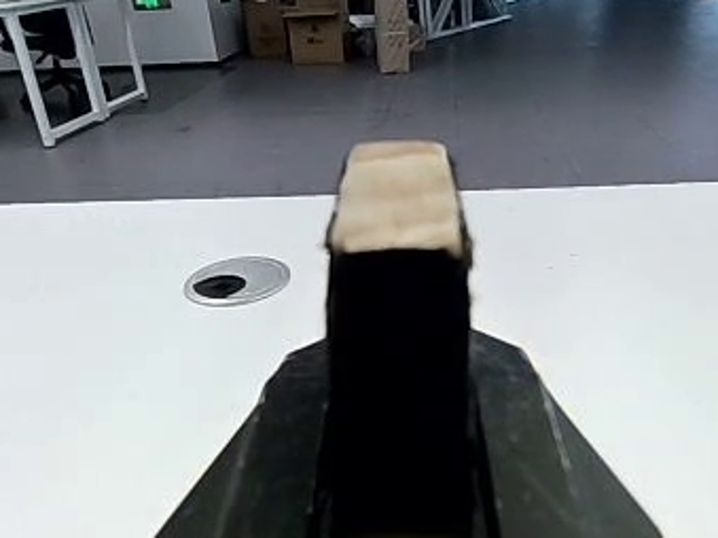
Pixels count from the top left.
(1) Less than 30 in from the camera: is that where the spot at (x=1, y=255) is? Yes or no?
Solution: yes
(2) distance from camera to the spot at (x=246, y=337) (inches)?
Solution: 11.6 in
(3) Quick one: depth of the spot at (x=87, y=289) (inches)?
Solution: 13.8 in
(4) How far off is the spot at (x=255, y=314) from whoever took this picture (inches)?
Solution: 12.2 in
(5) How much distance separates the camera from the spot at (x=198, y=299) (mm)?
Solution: 329 mm
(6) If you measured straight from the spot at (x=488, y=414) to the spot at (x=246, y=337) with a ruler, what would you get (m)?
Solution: 0.235 m
